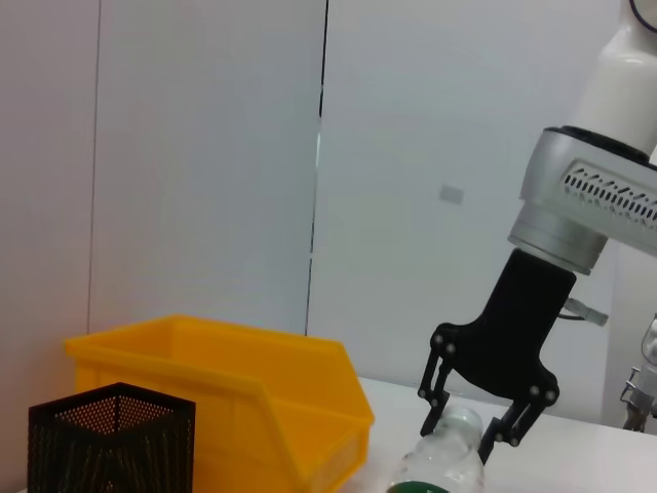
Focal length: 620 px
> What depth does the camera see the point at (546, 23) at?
777mm
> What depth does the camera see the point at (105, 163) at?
554mm
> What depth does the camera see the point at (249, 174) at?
761mm
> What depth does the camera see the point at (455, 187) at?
835mm
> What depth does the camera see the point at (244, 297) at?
780mm
